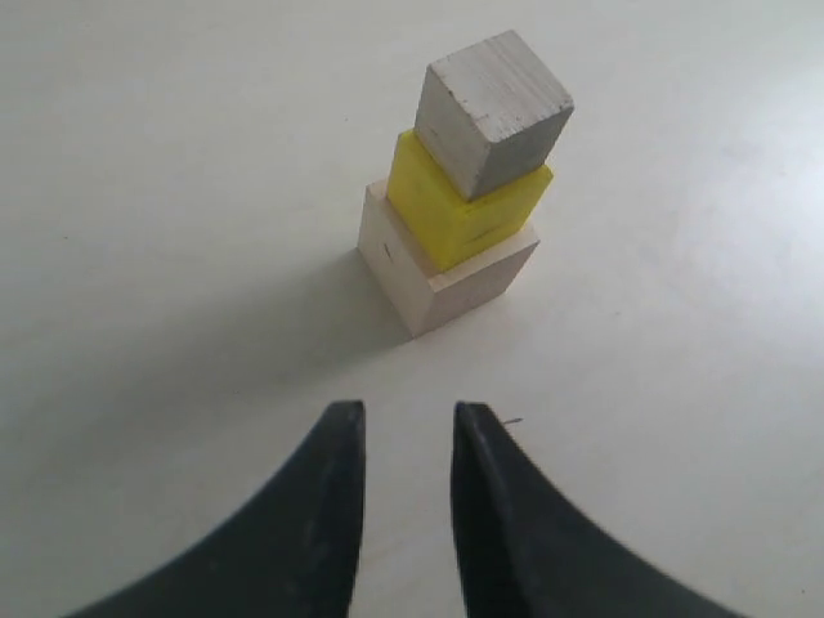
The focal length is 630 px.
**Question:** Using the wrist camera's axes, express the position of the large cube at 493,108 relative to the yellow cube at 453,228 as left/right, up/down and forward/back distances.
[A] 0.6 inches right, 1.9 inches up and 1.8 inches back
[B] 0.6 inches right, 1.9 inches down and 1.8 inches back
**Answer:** A

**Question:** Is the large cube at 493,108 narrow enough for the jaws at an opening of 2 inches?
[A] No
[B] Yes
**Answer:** A

